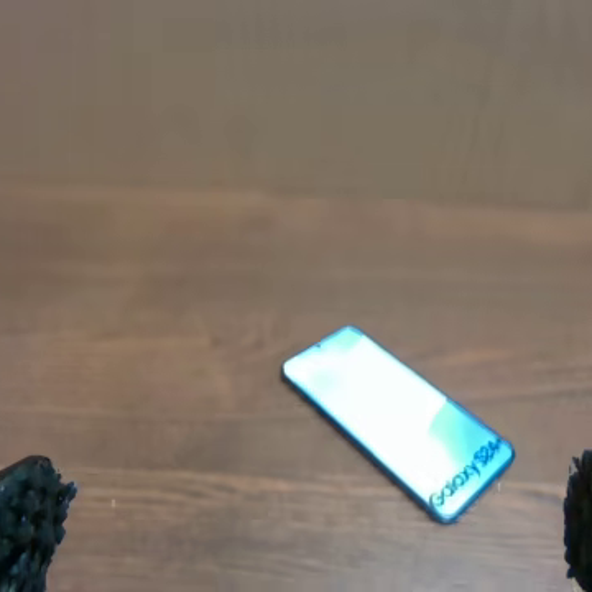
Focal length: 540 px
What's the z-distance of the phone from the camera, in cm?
Around 34.3 centimeters

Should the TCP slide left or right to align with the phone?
Right

